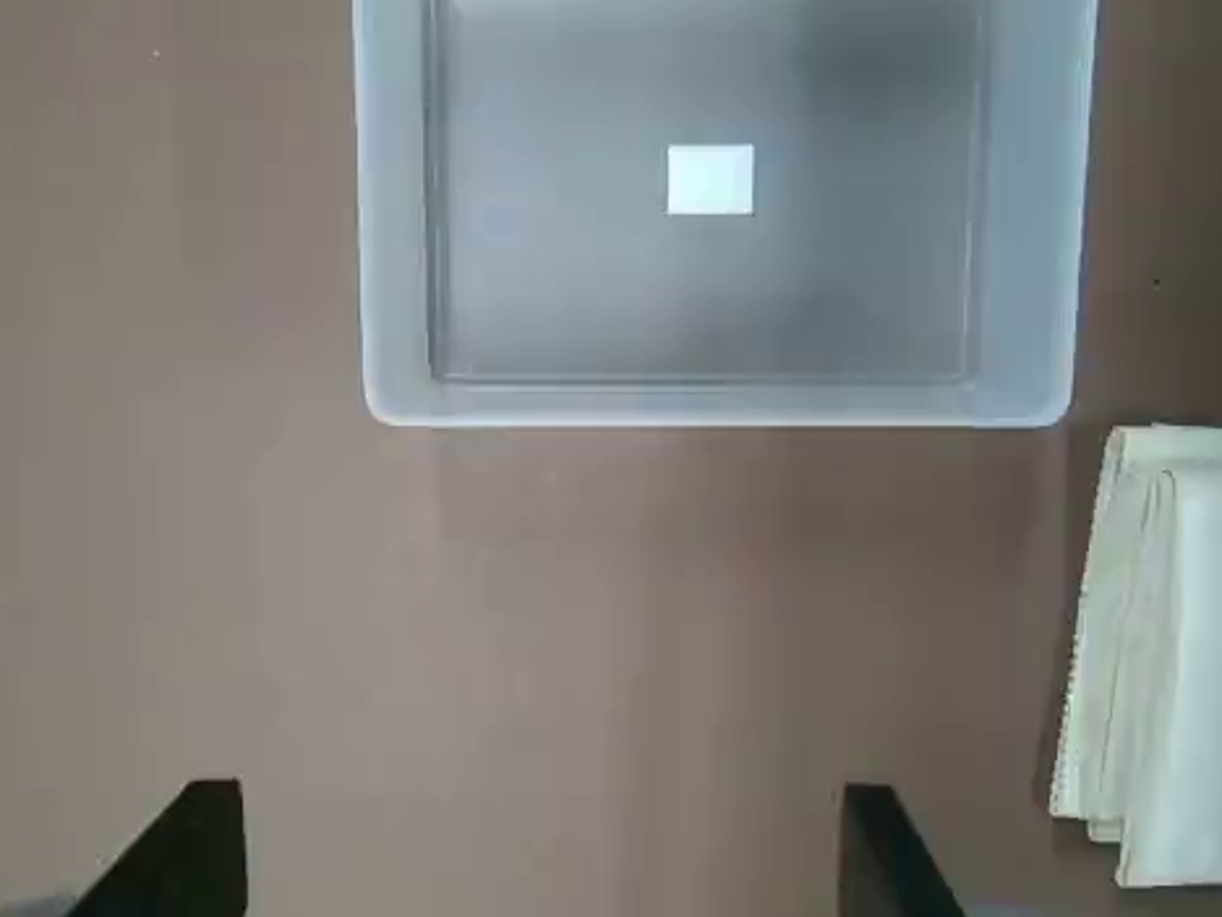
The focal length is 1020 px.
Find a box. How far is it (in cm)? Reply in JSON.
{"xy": [714, 398], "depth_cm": 51.9}
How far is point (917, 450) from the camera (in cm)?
56.5
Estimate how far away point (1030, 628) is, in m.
0.578
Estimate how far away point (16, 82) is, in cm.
54.3
